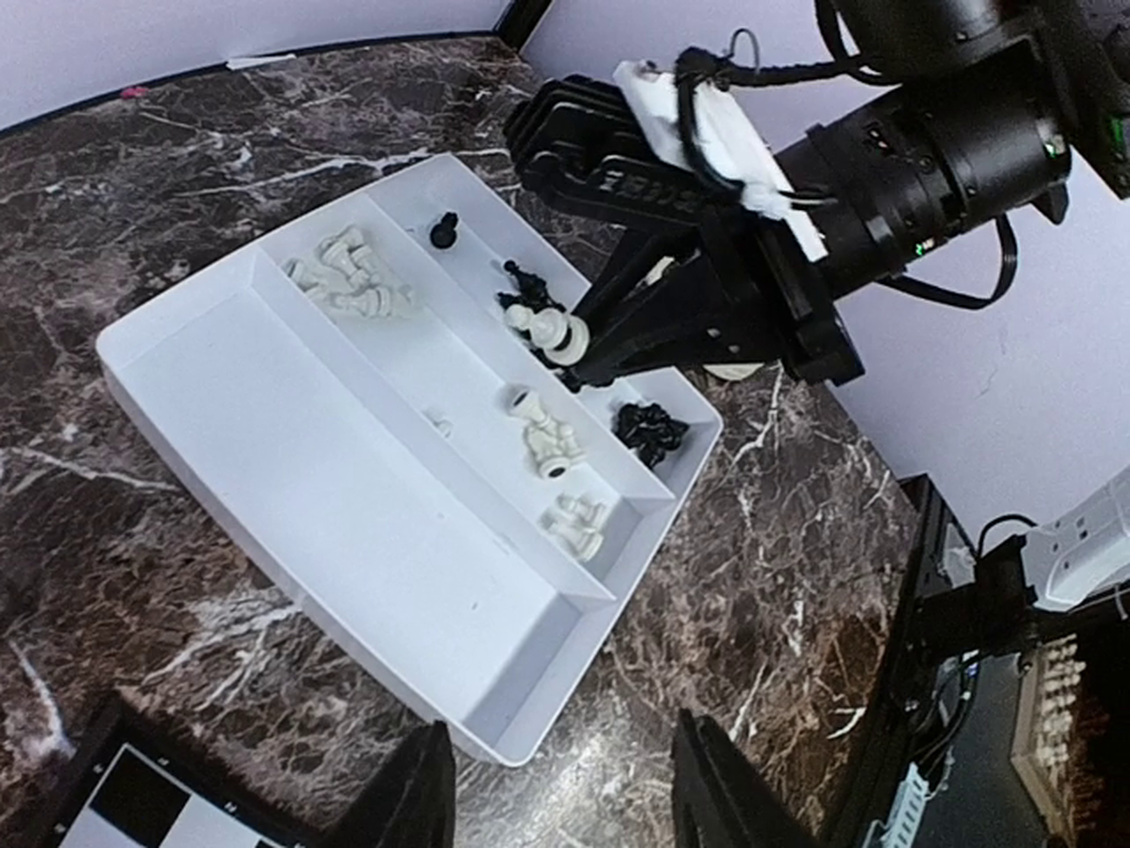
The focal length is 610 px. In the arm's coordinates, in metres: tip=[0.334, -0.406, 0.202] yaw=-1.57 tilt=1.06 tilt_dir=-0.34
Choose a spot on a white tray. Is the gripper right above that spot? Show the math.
White tray: at (401, 534)
Going straight down, the gripper lands at: (347, 745)
Error right in the image ~ 0.016 m
Error up in the image ~ 0.104 m
Image right, in the arm's axes = (cos(yaw), sin(yaw)) = (cos(-1.57), sin(-1.57)) = (0.001, -1.000)
Image up, in the arm's axes = (-sin(yaw), cos(yaw)) = (1.000, 0.001)
Move = error right * image right + error up * image up = 0.016 * (0.001, -1.000) + 0.104 * (1.000, 0.001) = (0.104, -0.016) m
Target = tip + move = (0.334, -0.406) + (0.104, -0.016) = (0.438, -0.422) m
Distance to move = sqrt(0.104**2 + (-0.016)**2) = 0.105 m
Lined up (within 0.02 m)? 0.105 >= 0.02, so no
